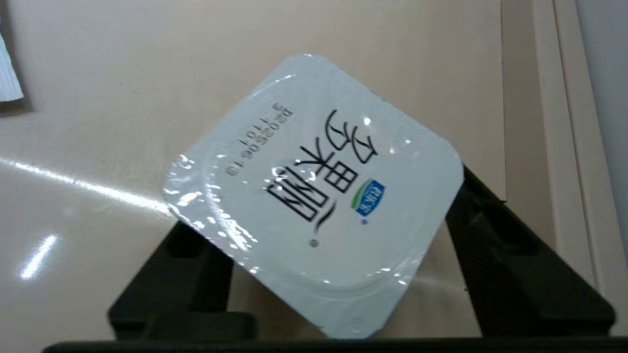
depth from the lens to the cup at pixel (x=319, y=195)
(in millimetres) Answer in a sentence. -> From the viewpoint of this photo, the cup at pixel (x=319, y=195) is 78 millimeters away.
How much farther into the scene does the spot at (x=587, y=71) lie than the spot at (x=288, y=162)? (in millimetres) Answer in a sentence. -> How much farther the spot at (x=587, y=71) is than the spot at (x=288, y=162) from the camera: 94 millimeters.
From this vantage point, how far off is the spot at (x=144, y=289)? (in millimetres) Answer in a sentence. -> The camera's distance to the spot at (x=144, y=289) comes out to 67 millimeters.
